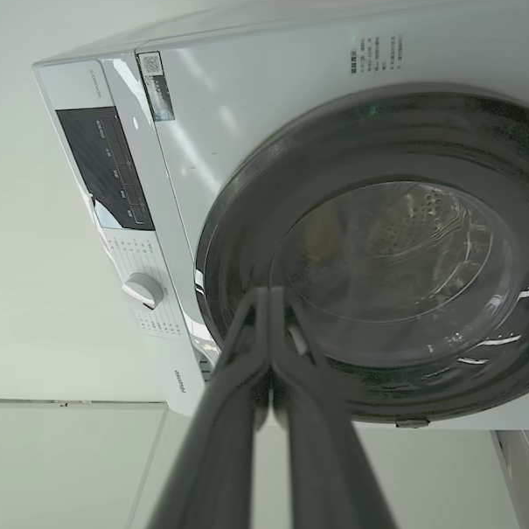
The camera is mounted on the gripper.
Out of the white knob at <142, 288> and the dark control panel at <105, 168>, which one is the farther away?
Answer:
The white knob
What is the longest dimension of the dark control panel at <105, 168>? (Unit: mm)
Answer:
148 millimeters
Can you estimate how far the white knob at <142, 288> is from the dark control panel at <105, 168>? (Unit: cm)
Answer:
16.8 centimeters
